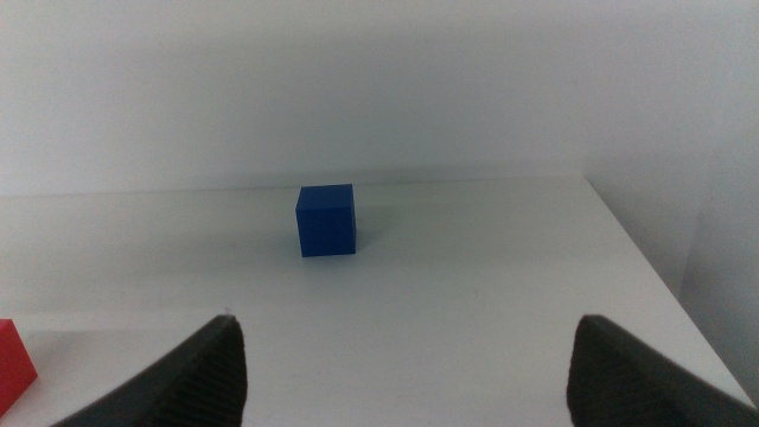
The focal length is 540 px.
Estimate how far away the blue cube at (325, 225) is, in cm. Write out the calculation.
Actual size: about 6.5 cm
Edge pixels: (323, 186), (328, 254)
Size in pixels = sqrt((328 - 323)^2 + (254 - 186)^2) = 68 px
Depth = focal length * actual size / size in pixels = 540 * 6.5 / 68 = 51.6 cm
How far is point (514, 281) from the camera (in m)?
0.465
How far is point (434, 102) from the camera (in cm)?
62.3
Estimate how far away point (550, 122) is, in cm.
62.9
